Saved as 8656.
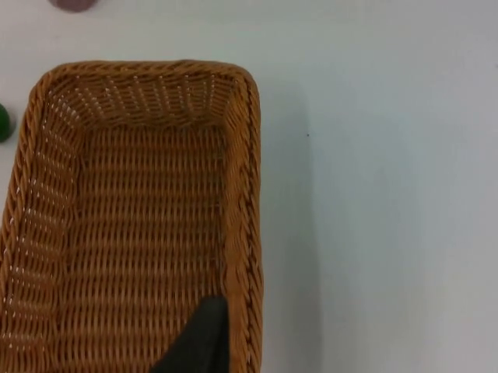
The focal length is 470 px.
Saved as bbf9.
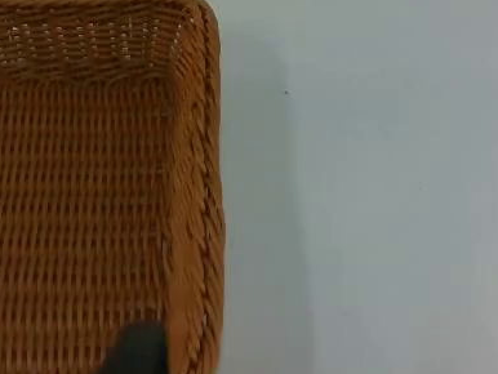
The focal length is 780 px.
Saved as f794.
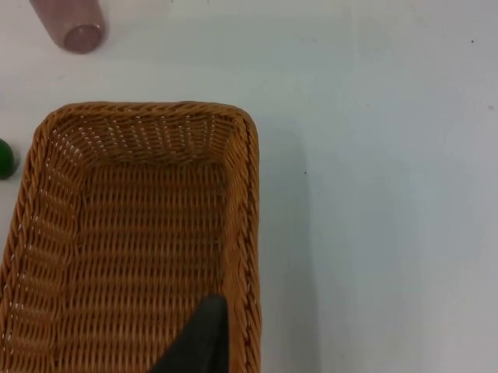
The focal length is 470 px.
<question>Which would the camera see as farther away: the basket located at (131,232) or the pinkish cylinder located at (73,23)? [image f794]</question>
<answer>The pinkish cylinder</answer>
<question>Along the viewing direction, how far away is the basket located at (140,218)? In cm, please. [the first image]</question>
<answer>42.4 centimetres</answer>
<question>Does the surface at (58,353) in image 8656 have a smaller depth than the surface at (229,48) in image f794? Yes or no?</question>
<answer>Yes</answer>
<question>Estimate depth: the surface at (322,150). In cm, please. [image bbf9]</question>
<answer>51.6 centimetres</answer>
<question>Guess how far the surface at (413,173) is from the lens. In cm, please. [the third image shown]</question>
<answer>46.5 centimetres</answer>
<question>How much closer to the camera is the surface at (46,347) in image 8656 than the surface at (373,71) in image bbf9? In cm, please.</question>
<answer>18.7 centimetres</answer>
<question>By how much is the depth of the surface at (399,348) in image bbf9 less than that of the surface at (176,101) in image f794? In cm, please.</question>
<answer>8.4 centimetres</answer>
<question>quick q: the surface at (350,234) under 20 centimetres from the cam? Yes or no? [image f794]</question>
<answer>No</answer>
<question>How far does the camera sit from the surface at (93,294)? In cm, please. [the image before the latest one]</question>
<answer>43.9 centimetres</answer>
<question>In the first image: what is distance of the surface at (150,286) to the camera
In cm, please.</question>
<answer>39.8 centimetres</answer>
